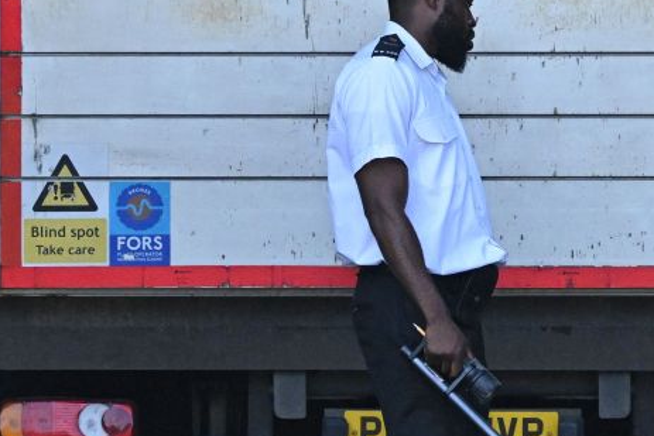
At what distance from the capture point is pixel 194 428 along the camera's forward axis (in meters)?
14.0

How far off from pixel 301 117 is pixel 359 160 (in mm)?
1328

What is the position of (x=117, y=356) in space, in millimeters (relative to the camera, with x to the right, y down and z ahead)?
(-532, 352, 13630)

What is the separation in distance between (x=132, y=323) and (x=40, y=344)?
0.24m

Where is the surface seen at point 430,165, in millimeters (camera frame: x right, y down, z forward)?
(235, -119, 12196)

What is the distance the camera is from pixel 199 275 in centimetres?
1335

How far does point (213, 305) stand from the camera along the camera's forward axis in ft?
44.6

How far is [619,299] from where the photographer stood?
44.4 feet

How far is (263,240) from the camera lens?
1335 cm

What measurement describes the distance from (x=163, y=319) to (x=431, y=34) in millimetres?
1508

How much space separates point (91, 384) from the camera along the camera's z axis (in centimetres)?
1397

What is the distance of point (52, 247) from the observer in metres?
13.4

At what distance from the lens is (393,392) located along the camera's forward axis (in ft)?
40.4

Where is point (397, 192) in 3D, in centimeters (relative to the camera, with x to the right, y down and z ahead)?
(16, -6, 1200)

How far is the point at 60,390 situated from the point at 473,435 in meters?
1.82

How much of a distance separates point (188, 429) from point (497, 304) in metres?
0.97

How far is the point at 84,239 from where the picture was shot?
13361 mm

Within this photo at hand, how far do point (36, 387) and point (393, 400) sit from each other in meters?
1.85
